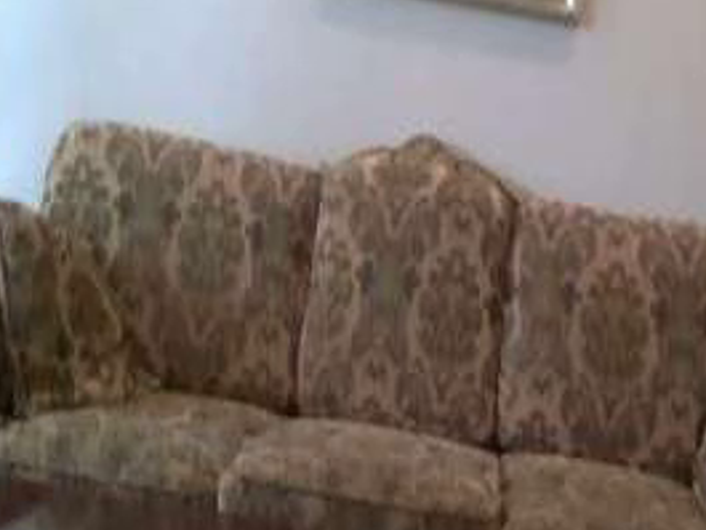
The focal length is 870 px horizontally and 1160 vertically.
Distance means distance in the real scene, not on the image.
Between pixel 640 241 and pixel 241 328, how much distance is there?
1097 mm

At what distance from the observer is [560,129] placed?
2.594 m

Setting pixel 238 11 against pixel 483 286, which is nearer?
pixel 483 286

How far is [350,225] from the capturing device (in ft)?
7.922

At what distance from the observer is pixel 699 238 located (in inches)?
89.24

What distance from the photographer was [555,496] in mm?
1873

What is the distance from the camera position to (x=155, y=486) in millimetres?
1817

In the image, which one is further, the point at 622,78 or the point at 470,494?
the point at 622,78

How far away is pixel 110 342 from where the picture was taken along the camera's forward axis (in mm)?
2255

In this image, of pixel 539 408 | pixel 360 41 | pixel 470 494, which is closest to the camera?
pixel 470 494

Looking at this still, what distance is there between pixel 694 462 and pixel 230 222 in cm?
134.3

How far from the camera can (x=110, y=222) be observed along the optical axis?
2.486 meters

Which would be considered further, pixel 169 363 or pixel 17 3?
pixel 17 3

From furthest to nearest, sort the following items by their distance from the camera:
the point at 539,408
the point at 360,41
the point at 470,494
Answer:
the point at 360,41
the point at 539,408
the point at 470,494

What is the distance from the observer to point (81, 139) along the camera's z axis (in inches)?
99.60

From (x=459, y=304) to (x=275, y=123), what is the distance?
0.769 metres

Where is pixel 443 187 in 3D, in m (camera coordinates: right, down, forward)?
(0.256, -0.160, 2.396)

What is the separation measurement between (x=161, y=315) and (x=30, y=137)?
75.5 cm

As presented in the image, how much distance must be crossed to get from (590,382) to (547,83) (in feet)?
2.432

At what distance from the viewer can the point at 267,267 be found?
242.8cm

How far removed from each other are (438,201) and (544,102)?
1.552ft

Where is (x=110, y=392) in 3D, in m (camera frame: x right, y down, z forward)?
(-0.569, 0.233, 2.177)

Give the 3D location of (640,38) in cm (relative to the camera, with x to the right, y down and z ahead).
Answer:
(86.8, -51.4, 254.7)
